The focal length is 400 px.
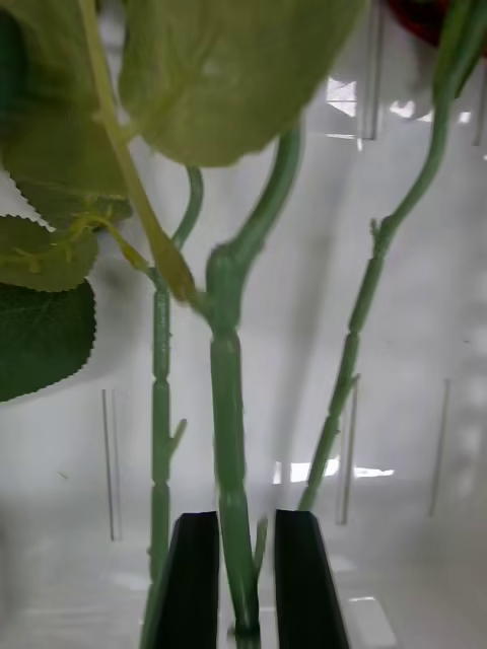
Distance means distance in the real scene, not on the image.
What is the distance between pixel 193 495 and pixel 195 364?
0.062 meters

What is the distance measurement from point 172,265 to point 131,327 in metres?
0.031

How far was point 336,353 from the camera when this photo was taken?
17.7cm

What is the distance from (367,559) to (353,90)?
0.214m

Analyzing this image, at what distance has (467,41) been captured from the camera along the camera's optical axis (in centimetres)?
15.0

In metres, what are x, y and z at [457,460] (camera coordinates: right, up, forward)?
(0.107, -0.066, 0.194)

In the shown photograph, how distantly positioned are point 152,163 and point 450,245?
130mm

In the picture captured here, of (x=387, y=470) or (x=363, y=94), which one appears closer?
(x=363, y=94)

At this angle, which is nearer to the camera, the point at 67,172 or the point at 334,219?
the point at 67,172

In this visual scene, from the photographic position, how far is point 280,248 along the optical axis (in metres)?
0.165

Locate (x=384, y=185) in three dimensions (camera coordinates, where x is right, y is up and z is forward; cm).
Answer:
(6.1, 5.9, 16.5)

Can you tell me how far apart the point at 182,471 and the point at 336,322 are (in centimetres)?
9.5

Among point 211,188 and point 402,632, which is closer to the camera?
point 211,188

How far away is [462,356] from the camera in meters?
0.185

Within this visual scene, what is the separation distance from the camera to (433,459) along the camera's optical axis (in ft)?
0.633

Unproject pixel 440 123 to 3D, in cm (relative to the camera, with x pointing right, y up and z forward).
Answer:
(8.3, 8.3, 16.2)

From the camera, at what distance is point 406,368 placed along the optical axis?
0.600 ft

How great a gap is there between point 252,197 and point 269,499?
0.445 feet

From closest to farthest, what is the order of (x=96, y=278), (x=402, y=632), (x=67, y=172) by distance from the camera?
(x=67, y=172), (x=96, y=278), (x=402, y=632)

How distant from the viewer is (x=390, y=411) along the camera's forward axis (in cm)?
18.6

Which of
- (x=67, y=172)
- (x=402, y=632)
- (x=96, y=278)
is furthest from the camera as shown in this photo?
(x=402, y=632)

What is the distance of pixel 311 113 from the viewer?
156 mm

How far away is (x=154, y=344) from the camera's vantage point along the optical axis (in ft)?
0.540
